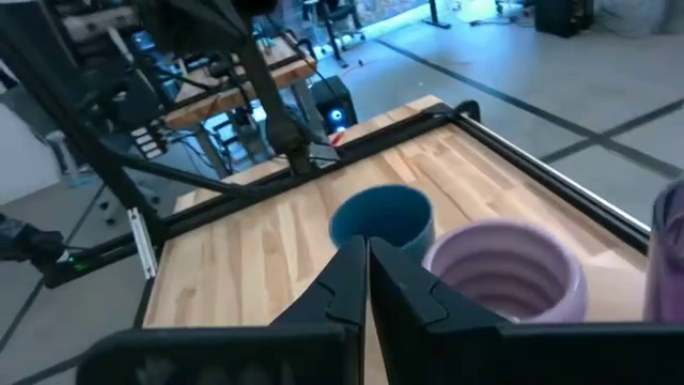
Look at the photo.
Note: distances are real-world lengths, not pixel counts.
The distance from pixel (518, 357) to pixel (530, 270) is 0.7 feet.
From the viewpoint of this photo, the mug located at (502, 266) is 0.7 feet away.
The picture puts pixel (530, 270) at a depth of 0.7 feet.
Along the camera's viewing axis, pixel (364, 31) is 16.6 feet out.
